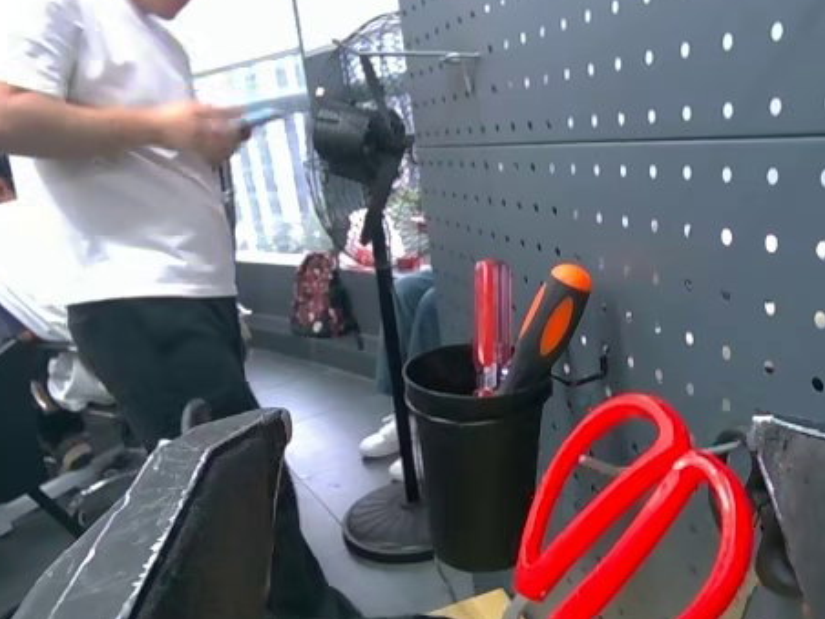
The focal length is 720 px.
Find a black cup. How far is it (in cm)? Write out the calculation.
Location: (480, 442)
Edge pixels: (420, 459), (537, 459)
Apparent size = 537 - 420 = 117 px
True size: about 6.8 cm
Depth = focal length * true size / apparent size = 720 * 6.8 / 117 = 41.8 cm
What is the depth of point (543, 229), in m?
0.46
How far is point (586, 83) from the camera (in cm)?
38.0
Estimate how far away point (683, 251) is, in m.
0.33
